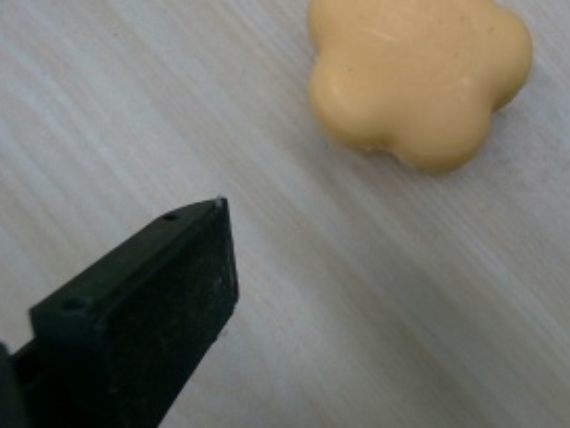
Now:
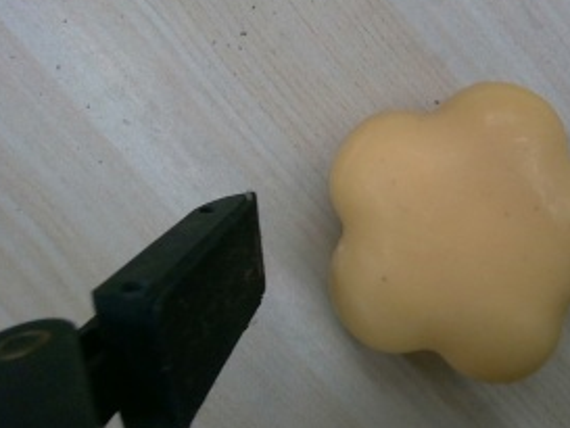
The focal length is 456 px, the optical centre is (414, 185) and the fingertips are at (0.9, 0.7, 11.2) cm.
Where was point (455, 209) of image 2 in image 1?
[402, 18]
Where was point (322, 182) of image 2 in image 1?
[299, 49]
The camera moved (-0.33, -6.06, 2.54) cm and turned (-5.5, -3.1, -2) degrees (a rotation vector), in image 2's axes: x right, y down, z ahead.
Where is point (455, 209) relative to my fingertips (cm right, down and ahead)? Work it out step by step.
Same point in image 1: (402, 18)
Lens distortion: small
Without the rotation = (402, 18) rotated by (5.5, 3.1, 2) degrees = (434, -34)
Disparity in y = -34 - 209 = -243 px
Pixels from centre = -34 - 185 = -219 px
Depth = (focal length × move down - pixels from centre × move ahead) / disparity = (456 × (-6.06) - (-219) × 2.54) / (-243) = (-2763.36 - (-556.26)) / (-243) = -2207.1 / (-243) = 9.1 cm
Right of the camera = (x - centre x) × depth / focal length = (455 - 414) × 9.1 / 456 = 0.8 cm
Down from the camera = (y - centre y) × depth / focal length = (209 - 185) × 9.1 / 456 = 0.5 cm
Offset = (right, down, depth) - fingertips = (0.8, 0.5, 9.1) - (0.9, 0.7, 11.2) = (-0.1, -0.2, -2.1) cm
Would the fingertips close on that exact spot? yes
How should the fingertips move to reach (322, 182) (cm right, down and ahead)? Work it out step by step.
Same point in image 1: (299, 49)
Lens distortion: small
Without the rotation = (299, 49) rotated by (5.5, 3.1, 2) degrees = (327, -2)
Disparity in y = -2 - 182 = -184 px
Pixels from centre = -2 - 185 = -187 px
Depth = (focal length × move down - pixels from centre × move ahead) / disparity = (456 × (-6.06) - (-187) × 2.54) / (-184) = (-2763.36 - (-474.98)) / (-184) = -2288.38 / (-184) = 12.4 cm
Right of the camera = (x - centre x) × depth / focal length = (322 - 414) × 12.4 / 456 = -2.5 cm
Down from the camera = (y - centre y) × depth / focal length = (182 - 185) × 12.4 / 456 = -0.1 cm
Offset = (right, down, depth) - fingertips = (-2.5, -0.1, 12.4) - (0.9, 0.7, 11.2) = (-3.4, -0.8, 1.2) cm
Would the fingertips close on that exact spot? maybe
